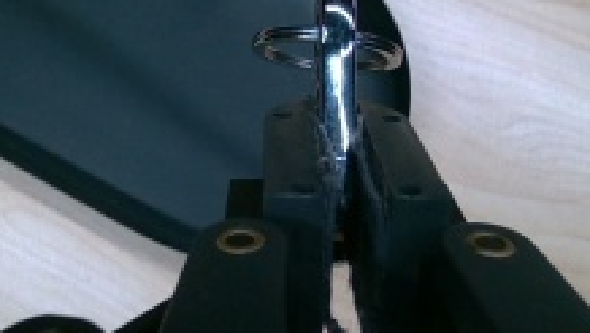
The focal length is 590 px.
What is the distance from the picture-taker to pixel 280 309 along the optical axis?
6.3 centimetres

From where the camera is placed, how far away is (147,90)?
284 millimetres

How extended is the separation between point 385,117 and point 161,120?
0.198 meters

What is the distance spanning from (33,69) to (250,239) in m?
0.249

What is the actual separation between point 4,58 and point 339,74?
0.251 m

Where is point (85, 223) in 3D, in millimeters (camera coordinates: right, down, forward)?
(-101, 27, 282)

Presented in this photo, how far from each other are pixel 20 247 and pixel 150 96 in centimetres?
9.5

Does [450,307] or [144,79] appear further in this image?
[144,79]

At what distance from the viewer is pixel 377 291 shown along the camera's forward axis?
0.082 meters

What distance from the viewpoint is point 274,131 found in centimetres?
9.7

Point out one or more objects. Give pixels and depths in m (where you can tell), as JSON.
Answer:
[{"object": "key ring", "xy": [331, 52]}, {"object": "tray", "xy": [117, 201], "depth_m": 0.280}]

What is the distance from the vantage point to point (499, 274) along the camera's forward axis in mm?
69

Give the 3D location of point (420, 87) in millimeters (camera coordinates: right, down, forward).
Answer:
(62, -39, 291)

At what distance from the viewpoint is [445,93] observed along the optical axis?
0.291 metres

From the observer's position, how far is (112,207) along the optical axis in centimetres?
27.8

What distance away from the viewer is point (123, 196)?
0.281 meters

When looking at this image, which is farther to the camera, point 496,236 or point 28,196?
point 28,196
